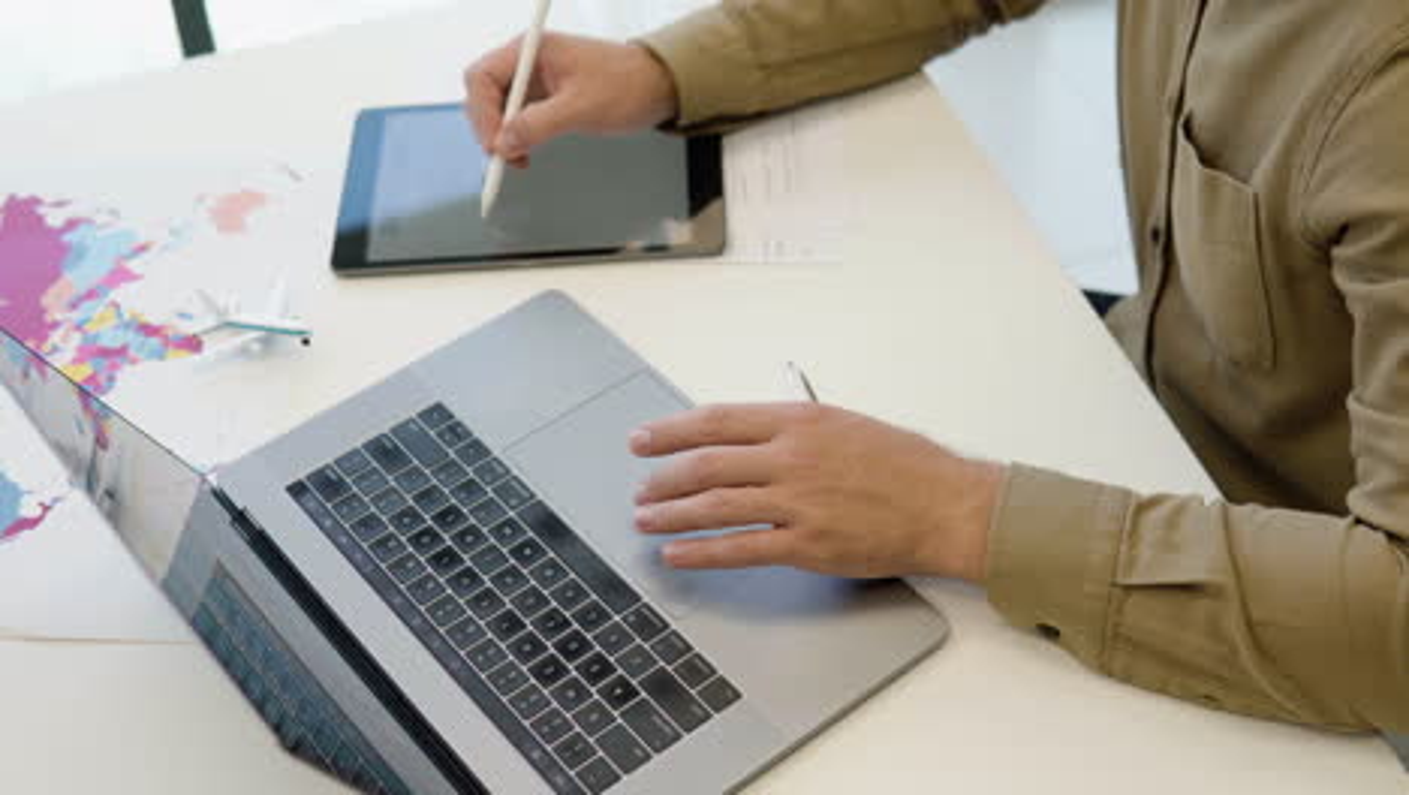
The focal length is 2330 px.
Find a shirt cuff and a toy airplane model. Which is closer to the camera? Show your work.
Shirt cuff: at (1058, 555), depth ~ 117.4 cm
Toy airplane model: at (251, 320), depth ~ 134.0 cm
Comparison: 117.4 < 134.0
Closer: shirt cuff
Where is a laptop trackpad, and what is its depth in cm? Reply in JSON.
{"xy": [609, 483], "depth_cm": 124.4}
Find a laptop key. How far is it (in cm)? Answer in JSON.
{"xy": [579, 558], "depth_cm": 120.3}
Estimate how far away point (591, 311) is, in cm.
135.7
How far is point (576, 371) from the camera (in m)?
1.31
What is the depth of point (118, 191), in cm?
145.7
